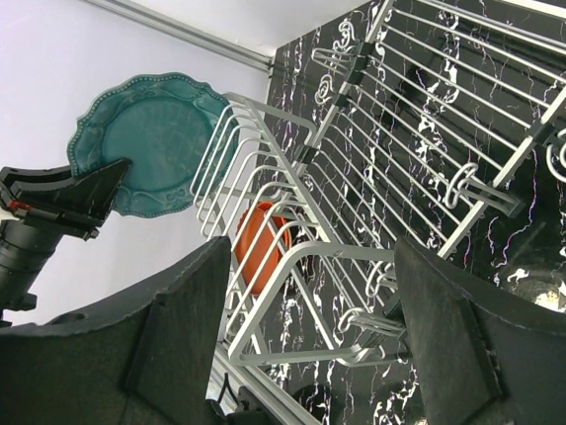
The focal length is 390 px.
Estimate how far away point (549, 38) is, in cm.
40.9
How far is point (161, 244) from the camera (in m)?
0.89
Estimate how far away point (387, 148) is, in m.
0.58
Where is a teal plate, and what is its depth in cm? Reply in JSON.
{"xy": [155, 121], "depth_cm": 48.1}
